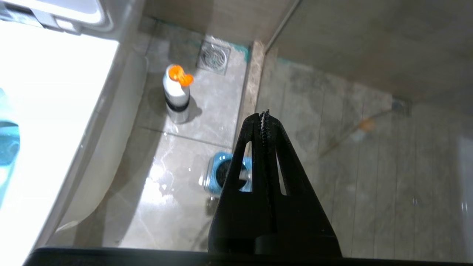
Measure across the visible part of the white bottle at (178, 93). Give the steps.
Actual size ≈ 5.5 cm
Endpoints: (165, 92), (189, 95)
Size in the image = √((189 - 165)² + (95 - 92)²) = 24 px
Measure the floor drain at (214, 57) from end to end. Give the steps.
Actual size ≈ 9.7 cm
Endpoints: (200, 53), (227, 62)
Size in the image = √((227 - 200)² + (62 - 53)²) = 28 px
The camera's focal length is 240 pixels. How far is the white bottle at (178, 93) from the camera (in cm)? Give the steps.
Depth = focal length × actual size / size in the image = 240 × 5.5 / 24 = 55.0 cm
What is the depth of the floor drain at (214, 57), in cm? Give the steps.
Depth = focal length × actual size / size in the image = 240 × 9.7 / 28 = 83.1 cm
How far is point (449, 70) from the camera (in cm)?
74.8
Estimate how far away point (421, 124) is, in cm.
95.9
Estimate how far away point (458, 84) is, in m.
0.81
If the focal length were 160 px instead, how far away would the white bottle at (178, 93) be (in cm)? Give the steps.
Depth = focal length × actual size / size in the image = 160 × 5.5 / 24 = 36.7 cm
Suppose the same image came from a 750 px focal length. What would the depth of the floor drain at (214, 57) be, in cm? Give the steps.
Depth = focal length × actual size / size in the image = 750 × 9.7 / 28 = 259.8 cm
